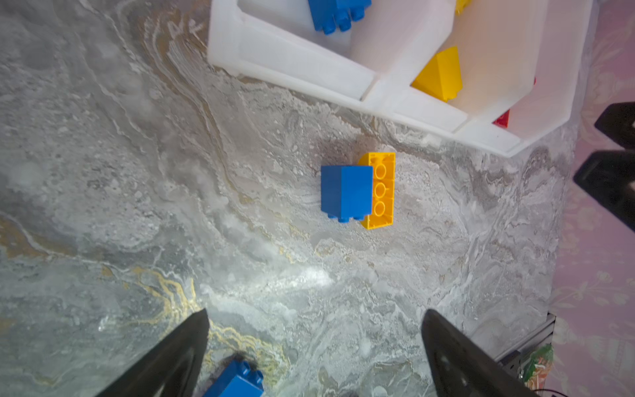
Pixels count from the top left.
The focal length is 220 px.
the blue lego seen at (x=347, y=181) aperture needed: 43 millimeters
